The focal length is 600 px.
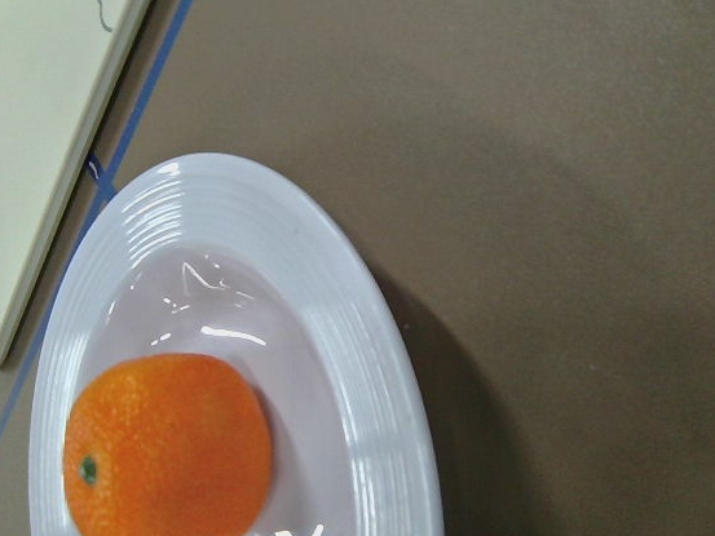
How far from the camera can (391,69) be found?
19.5cm

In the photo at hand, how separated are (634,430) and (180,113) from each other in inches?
8.94

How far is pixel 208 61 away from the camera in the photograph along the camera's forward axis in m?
0.263

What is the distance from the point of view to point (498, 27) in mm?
171

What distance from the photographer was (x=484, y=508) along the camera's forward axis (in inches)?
6.29

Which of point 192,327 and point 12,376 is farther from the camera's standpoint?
point 12,376

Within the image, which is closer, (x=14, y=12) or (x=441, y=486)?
(x=441, y=486)

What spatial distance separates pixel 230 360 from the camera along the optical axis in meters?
0.213

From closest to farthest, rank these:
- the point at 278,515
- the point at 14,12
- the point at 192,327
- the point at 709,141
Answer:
the point at 709,141 → the point at 278,515 → the point at 192,327 → the point at 14,12

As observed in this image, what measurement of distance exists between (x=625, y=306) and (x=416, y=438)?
0.058 metres

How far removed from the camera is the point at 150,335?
0.237 metres

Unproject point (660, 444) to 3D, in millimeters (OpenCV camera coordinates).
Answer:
(67, 39, 134)

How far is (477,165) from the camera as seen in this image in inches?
6.73

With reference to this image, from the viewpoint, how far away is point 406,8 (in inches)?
7.61

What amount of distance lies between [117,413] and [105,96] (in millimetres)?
201

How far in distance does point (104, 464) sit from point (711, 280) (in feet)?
0.541

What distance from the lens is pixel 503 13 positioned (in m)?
0.170

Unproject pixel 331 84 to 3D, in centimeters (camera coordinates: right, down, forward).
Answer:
(-0.9, -6.5, 21.2)

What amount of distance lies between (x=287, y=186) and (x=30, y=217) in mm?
279

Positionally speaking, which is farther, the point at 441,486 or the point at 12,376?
the point at 12,376

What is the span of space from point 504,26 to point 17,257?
0.345m

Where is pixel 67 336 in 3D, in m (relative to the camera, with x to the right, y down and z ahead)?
(-0.127, 0.030, 0.258)

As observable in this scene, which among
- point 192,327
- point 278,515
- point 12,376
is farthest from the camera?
point 12,376
